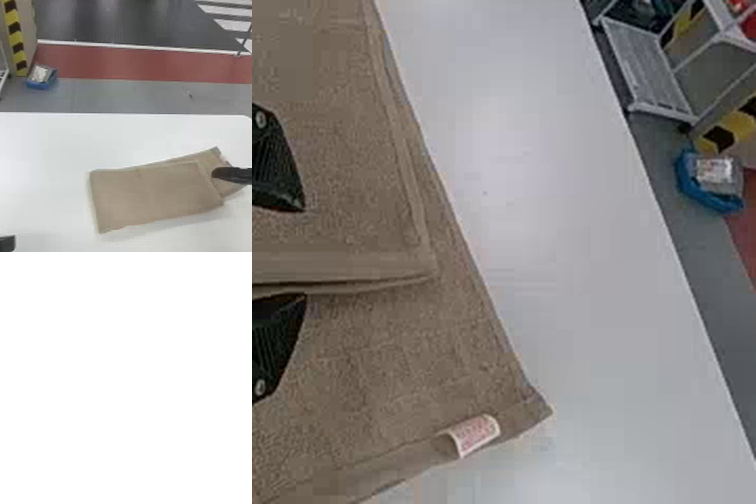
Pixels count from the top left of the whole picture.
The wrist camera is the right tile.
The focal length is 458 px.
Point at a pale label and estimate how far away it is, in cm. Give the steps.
Position in the image: (473, 433)
Endpoints: (455, 444), (495, 420)
Size in pixels = sqrt((495 - 455)^2 + (444 - 420)^2) = 47 px
Real size: about 2.4 cm
Depth = focal length * real size / size in pixels = 458 * 2.4 / 47 = 23.4 cm
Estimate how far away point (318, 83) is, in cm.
31.4
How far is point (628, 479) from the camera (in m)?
0.290
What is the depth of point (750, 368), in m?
1.654
